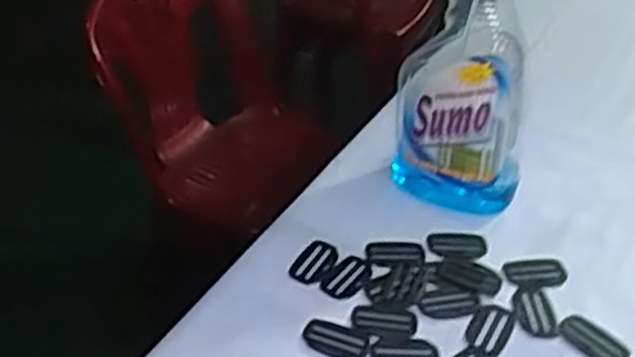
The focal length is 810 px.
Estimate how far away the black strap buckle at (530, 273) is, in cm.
62.6
